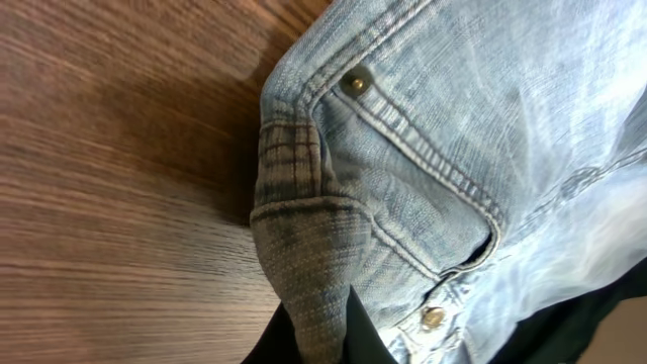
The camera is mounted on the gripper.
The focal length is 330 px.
The rivets at pixel (353, 82) is the target. How far do I shift sideways and vertically to align?
A) right by 0.9 cm, then up by 5.7 cm
B) right by 0.9 cm, then down by 5.7 cm
A

Is the rivets at pixel (353, 82) beyond where the jaws end up after a 4 cm advance along their pointing direction?
A) Yes
B) No
B

